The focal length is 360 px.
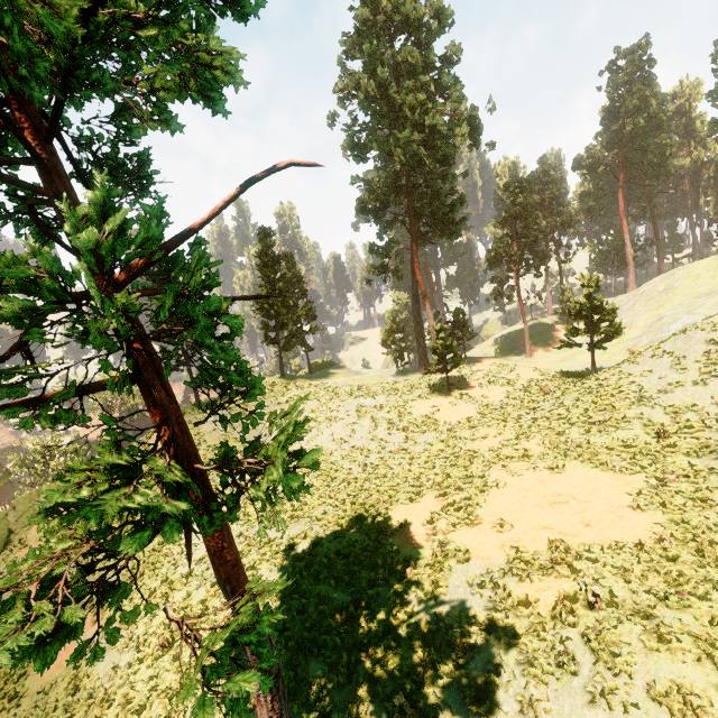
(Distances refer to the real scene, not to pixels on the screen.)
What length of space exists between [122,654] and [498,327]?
7151cm

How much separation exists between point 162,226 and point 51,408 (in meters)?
2.53

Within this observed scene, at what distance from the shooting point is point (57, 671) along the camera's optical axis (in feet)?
48.8

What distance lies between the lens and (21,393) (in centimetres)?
365

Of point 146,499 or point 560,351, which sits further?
point 560,351

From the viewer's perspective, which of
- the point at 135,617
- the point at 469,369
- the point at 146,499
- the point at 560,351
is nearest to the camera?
the point at 146,499

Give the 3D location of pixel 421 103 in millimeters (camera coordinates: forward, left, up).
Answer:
(31328, -5433, 22272)

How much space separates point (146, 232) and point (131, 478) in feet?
6.31

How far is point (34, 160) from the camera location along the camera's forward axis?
4.85 meters

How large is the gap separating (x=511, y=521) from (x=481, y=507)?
137 cm

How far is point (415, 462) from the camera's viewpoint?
857 inches

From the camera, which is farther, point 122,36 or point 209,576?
point 209,576

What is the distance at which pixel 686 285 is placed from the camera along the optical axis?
43.6m

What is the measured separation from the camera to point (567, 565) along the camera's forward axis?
1070 centimetres

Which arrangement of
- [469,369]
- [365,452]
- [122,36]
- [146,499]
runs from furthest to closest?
[469,369] > [365,452] > [122,36] > [146,499]

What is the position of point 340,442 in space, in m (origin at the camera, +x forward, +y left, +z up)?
(27.91, 1.44, -6.50)

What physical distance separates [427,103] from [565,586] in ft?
116

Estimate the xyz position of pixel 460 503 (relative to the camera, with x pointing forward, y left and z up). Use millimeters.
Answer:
(15492, -4381, -6221)

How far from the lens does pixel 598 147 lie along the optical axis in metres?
69.1

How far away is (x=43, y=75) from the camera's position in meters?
3.11

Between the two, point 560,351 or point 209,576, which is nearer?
point 209,576

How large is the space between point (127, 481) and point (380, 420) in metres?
27.2

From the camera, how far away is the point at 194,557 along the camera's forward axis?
711 inches
